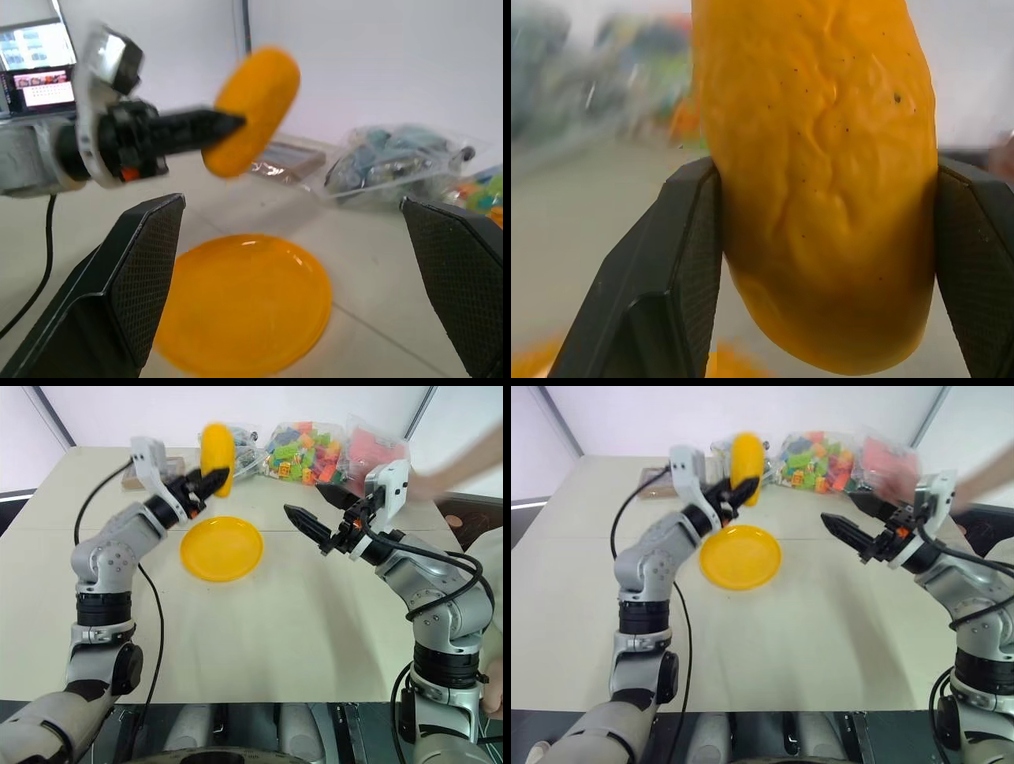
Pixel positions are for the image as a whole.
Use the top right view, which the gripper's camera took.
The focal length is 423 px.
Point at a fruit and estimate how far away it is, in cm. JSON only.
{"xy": [817, 133], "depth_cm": 7.4}
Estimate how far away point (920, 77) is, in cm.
8.3
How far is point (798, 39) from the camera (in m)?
0.077
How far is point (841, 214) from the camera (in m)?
0.074
